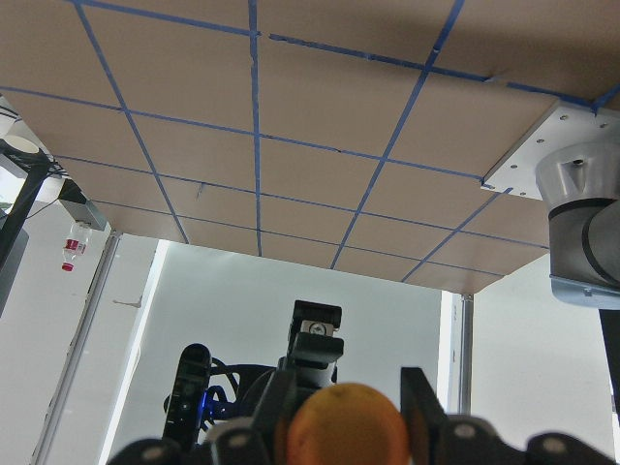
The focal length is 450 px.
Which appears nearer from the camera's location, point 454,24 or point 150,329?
point 454,24

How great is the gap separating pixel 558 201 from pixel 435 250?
508 mm

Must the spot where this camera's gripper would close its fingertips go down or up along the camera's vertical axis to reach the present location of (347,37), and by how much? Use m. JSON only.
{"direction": "up", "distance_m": 0.310}

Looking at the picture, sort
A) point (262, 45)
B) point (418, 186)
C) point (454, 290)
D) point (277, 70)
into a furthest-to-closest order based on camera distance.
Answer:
point (454, 290), point (418, 186), point (277, 70), point (262, 45)

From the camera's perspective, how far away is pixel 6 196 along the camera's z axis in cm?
139.9

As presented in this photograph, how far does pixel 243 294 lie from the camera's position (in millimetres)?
2503

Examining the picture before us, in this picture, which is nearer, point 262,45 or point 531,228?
point 262,45

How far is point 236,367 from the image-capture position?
1.200 feet

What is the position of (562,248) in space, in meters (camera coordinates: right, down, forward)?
(0.371, 0.024, 0.666)

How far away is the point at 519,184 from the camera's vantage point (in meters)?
0.824

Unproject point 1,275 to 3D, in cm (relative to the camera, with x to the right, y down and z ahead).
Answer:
(-83.7, 11.6, 120.8)

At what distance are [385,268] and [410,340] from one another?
1170mm

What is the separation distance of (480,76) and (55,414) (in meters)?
1.381

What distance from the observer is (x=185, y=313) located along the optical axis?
2485 mm

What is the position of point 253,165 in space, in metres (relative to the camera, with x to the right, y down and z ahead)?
(-0.121, -0.139, 0.930)

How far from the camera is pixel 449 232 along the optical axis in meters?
1.087

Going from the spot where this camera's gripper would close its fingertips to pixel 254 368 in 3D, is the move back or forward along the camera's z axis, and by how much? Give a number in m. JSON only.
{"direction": "forward", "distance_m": 0.203}

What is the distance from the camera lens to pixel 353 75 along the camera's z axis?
2.117ft

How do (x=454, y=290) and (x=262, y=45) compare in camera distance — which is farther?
(x=454, y=290)

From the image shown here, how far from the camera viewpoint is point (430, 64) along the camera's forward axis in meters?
0.603

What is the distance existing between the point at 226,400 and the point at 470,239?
0.895 metres

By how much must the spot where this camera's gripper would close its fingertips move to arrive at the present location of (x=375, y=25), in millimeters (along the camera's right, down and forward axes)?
(67, -314, 398)

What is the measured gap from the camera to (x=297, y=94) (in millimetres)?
702

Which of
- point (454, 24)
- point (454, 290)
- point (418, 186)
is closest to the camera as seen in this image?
point (454, 24)

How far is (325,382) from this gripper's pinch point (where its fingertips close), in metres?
0.096

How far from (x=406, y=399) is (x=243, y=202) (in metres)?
0.994

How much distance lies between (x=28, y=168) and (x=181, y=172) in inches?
20.61
